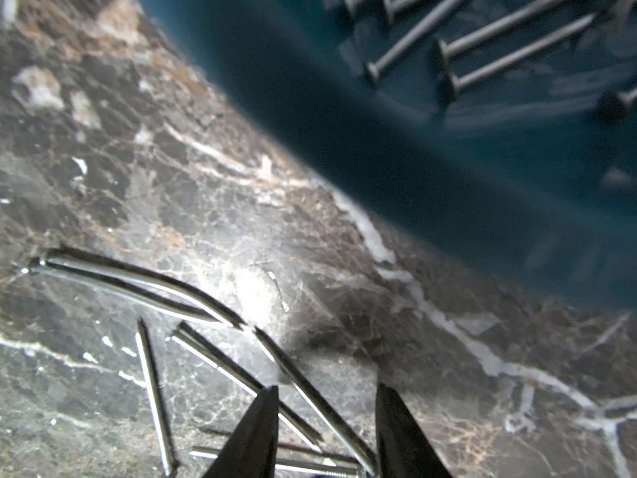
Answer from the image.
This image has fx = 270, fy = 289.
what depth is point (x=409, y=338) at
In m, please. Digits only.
0.093
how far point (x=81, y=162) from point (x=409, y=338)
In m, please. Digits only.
0.124
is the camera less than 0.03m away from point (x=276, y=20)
no
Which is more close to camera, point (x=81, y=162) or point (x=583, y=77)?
point (x=583, y=77)
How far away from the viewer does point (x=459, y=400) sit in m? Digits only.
0.096
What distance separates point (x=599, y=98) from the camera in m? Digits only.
0.065
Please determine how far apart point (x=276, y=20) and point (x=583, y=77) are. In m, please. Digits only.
0.078
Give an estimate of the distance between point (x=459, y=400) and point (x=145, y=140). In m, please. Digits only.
0.136
